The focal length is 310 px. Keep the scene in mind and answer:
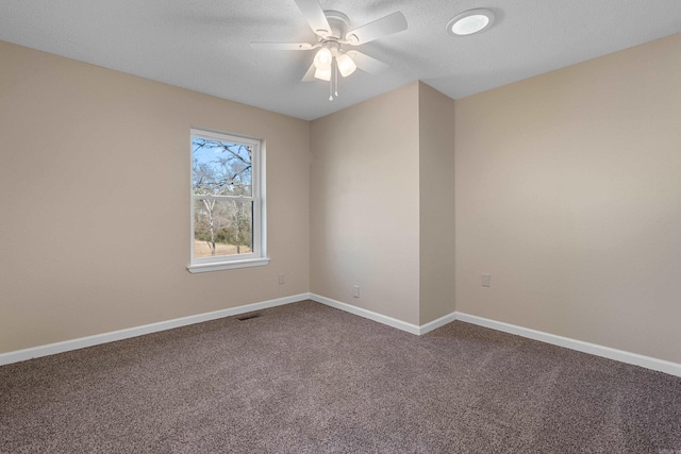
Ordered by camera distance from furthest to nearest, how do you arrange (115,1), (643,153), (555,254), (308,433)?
(555,254) → (643,153) → (115,1) → (308,433)

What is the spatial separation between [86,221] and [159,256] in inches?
25.6

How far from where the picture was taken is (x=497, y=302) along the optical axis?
3.13m

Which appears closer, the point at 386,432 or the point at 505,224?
the point at 386,432

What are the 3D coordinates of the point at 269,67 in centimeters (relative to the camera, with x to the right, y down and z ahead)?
(-62, -139, 271)

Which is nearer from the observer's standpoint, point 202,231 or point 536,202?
point 536,202

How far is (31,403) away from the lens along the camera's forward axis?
6.10ft

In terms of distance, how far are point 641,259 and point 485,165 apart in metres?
1.45

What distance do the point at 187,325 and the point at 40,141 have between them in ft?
6.64

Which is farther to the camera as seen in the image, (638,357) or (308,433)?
(638,357)

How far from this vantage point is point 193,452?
1481 millimetres

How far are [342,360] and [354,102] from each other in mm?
2723

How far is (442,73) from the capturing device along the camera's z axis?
2.83 metres

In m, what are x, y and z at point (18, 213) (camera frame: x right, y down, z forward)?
(-2.48, -0.11, 2.39)

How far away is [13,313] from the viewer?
2.38 meters

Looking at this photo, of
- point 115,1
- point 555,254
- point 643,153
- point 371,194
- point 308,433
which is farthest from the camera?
point 371,194

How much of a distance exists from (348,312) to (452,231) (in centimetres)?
152

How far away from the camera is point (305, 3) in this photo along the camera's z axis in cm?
163

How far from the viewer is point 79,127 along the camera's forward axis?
2.64 metres

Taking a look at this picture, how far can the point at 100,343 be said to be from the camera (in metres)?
2.73

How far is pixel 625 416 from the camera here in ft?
5.71

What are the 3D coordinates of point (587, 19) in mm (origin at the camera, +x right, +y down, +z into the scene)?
(1630, -1367, 2049)

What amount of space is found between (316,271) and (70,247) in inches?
101
